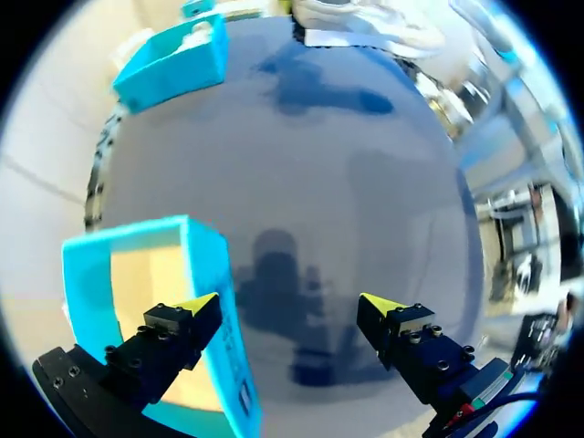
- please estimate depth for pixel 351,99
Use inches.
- about 15.6 in
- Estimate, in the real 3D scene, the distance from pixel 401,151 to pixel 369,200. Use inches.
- about 6.6 in
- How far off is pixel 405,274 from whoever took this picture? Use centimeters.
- about 31.4 cm
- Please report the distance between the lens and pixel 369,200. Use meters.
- about 0.338 m
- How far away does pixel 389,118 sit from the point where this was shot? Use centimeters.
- about 39.1 cm
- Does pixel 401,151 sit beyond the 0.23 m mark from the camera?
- yes
